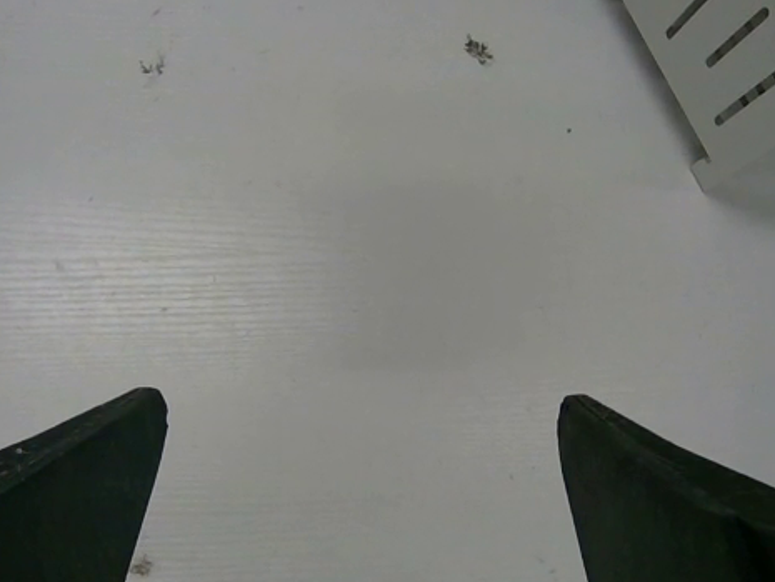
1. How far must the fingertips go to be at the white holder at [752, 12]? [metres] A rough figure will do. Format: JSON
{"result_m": 0.34}
